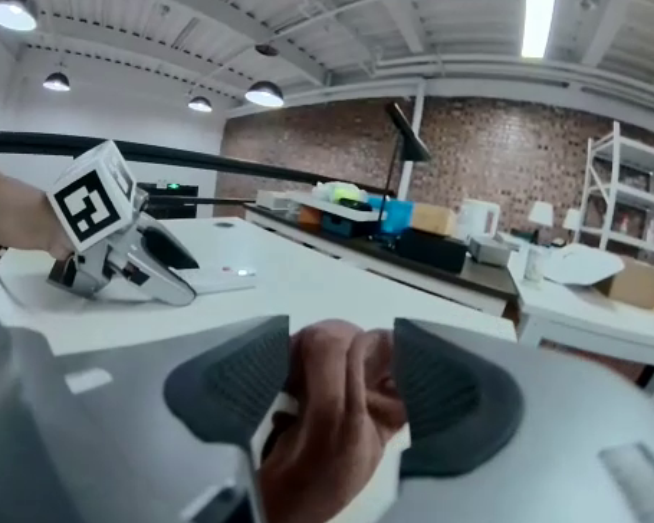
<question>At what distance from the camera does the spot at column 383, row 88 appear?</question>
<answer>About 2.5 meters from the camera.</answer>
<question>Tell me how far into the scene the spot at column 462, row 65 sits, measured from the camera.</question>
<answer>I'd estimate 1.5 meters.</answer>
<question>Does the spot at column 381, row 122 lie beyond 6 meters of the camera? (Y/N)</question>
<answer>N</answer>
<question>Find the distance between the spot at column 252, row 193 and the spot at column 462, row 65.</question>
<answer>Estimated: 4.4 meters.</answer>
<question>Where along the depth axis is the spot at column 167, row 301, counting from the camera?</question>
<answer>Looks like 0.2 meters.</answer>
